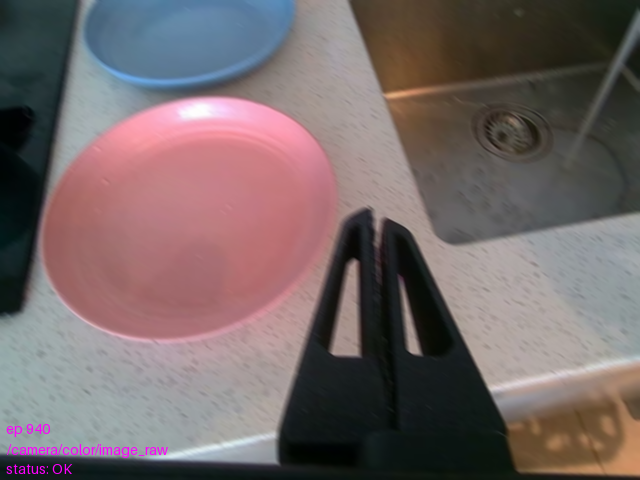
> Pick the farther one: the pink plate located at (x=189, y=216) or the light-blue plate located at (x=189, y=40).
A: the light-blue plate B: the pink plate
A
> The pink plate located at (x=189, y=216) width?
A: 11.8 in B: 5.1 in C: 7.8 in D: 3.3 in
C
